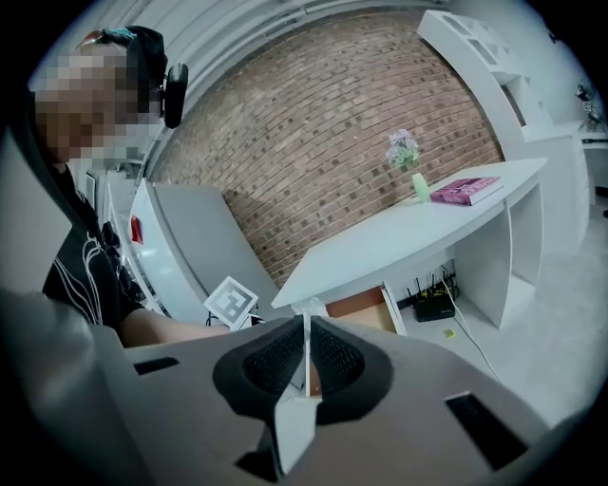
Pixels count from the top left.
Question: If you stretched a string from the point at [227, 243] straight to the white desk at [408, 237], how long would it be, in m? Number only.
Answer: 0.960

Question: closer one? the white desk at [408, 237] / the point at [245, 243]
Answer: white desk at [408, 237]

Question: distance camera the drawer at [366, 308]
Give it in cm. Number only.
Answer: 51.2

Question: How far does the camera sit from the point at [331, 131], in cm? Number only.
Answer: 81.4

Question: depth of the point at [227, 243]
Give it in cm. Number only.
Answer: 87.2

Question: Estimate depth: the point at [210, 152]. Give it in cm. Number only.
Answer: 101.4

